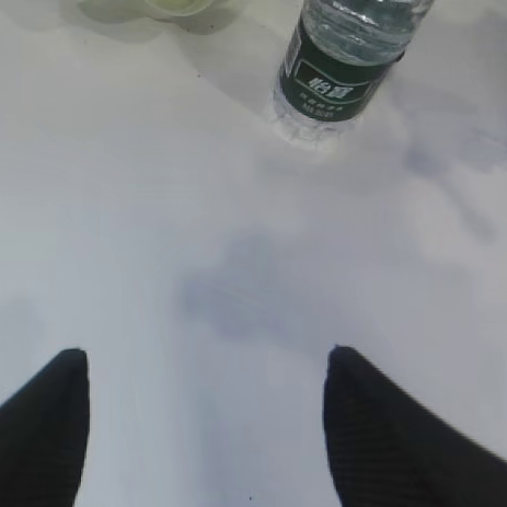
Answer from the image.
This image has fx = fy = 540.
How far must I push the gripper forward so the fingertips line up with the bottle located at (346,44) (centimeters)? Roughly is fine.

Roughly 19 cm ahead of the tips.

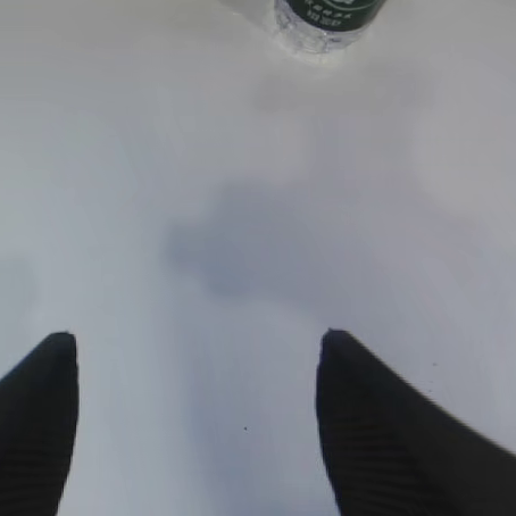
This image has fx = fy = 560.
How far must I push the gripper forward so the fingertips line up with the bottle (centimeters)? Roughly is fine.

Roughly 22 cm ahead of the tips.

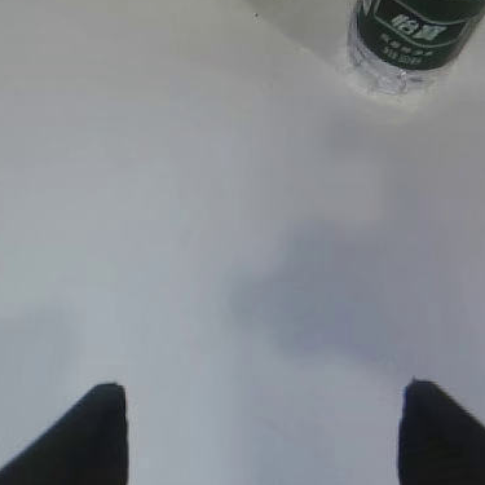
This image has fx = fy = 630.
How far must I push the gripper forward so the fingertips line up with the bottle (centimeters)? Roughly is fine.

Roughly 20 cm ahead of the tips.

